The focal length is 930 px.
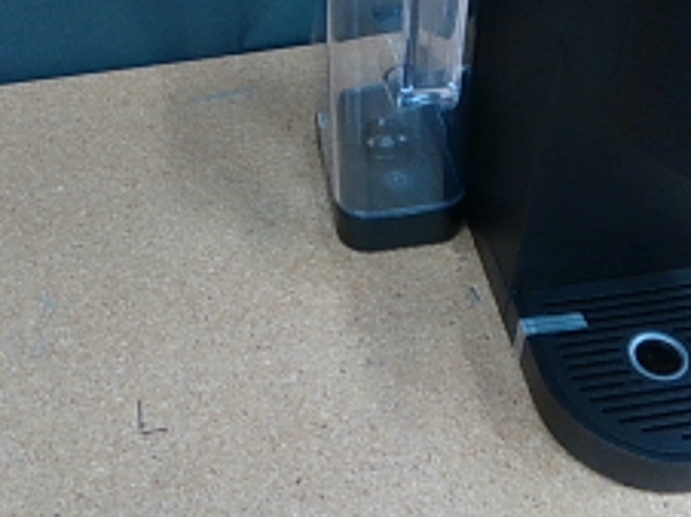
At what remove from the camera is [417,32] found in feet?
1.28

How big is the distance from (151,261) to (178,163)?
85mm

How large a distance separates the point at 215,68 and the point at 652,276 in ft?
1.12

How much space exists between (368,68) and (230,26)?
0.25 meters

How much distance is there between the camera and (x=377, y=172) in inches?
20.53

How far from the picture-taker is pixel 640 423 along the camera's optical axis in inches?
17.57

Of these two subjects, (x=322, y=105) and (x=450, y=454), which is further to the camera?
(x=322, y=105)

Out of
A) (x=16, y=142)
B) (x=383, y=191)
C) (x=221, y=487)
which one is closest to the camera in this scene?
(x=221, y=487)

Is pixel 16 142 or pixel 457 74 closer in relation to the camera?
pixel 457 74

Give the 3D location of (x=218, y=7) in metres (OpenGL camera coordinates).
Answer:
(-0.092, 0.181, -0.667)

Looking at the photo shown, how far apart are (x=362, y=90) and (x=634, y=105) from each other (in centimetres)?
18.2

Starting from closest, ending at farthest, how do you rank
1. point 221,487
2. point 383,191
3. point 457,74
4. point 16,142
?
point 457,74 → point 221,487 → point 383,191 → point 16,142

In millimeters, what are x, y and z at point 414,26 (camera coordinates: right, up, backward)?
(29, 97, -388)

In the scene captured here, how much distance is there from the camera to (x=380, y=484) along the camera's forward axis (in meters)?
0.46

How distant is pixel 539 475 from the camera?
46.1 cm

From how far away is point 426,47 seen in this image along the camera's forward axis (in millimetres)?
396

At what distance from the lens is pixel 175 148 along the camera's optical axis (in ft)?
2.03

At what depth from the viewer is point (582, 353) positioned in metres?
0.47

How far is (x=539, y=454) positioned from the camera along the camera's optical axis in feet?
1.54

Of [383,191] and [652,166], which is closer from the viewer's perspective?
[652,166]

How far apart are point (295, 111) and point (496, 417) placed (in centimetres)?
26.6

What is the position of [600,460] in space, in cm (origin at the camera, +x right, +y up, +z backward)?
(11.9, -9.4, -45.2)

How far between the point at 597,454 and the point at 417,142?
18.4 cm
